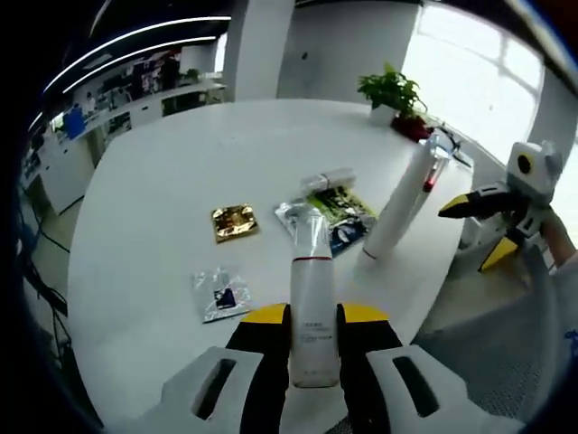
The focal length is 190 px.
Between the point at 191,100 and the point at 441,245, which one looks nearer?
the point at 441,245

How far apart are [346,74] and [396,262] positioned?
2778 mm

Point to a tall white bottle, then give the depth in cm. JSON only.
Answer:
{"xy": [397, 212], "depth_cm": 16.7}

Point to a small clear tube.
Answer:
(327, 179)

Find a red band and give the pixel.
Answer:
(312, 259)

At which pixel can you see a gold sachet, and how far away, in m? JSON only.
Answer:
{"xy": [235, 221], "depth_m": 0.263}

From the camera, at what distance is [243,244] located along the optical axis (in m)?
0.240

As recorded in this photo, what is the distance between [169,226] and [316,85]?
3031mm

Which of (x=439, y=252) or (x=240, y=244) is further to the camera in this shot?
(x=439, y=252)

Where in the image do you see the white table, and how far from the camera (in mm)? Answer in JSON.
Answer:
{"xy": [181, 163], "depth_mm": 353}

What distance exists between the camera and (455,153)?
3.227 feet

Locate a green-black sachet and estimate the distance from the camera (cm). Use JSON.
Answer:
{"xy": [341, 212], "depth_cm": 30.9}

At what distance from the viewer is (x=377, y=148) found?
0.591 m

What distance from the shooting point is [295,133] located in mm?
552

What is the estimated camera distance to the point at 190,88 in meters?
1.678

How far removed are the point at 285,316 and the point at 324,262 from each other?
4.3cm

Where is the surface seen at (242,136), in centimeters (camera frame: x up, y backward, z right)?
(24.8, -48.7, -18.6)

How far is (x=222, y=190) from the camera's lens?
1.013 feet

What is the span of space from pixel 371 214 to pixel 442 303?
0.639 feet

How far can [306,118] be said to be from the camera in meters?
0.713

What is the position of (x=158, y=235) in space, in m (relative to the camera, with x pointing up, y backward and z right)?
(-0.018, -0.218, -0.219)

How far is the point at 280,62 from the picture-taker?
2.013 metres

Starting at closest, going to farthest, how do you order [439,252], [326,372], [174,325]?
[326,372], [174,325], [439,252]
